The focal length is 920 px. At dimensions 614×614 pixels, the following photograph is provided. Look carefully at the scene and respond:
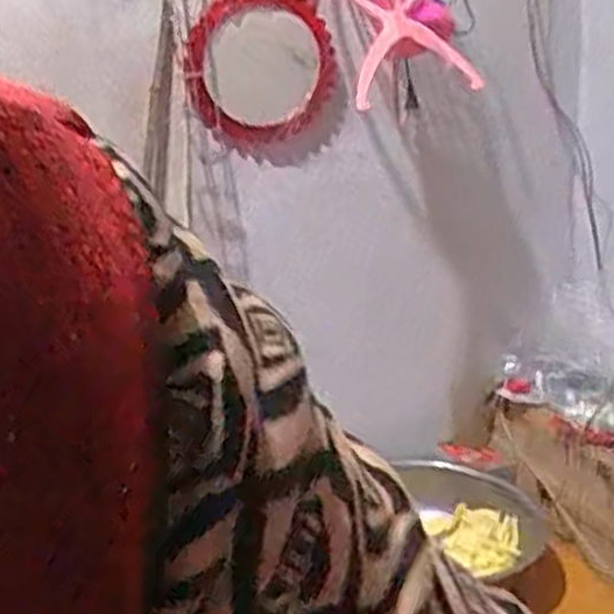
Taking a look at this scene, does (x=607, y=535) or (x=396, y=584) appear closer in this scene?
(x=396, y=584)

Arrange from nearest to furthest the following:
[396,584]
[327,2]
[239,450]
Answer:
[239,450] < [396,584] < [327,2]

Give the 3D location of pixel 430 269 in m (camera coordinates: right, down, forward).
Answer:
(0.206, -0.062, 1.525)

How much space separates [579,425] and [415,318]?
34.0 centimetres

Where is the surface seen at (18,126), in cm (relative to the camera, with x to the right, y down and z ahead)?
(-5.8, -3.7, 18.8)

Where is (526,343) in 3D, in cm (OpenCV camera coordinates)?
(34.8, 5.7, 145.3)

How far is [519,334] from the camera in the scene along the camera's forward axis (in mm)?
1435

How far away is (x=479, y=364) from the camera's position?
1.518 metres

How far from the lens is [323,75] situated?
1.303 m

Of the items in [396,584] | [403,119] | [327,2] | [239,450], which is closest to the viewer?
[239,450]

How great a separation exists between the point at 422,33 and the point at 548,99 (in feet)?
1.206

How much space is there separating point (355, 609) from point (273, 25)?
1137 mm

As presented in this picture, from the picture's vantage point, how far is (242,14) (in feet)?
4.148

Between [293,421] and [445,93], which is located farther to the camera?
[445,93]

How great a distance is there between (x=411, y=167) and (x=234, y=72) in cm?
34.4

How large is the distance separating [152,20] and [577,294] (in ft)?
2.489

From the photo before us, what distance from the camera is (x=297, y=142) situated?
1341 millimetres

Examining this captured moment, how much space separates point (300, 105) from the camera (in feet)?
4.304

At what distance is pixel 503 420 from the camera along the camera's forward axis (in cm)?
149.6

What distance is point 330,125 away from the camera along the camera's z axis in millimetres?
1341

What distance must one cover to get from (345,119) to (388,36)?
165mm

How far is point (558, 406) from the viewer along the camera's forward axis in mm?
1389

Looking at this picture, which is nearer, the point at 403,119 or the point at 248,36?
the point at 248,36
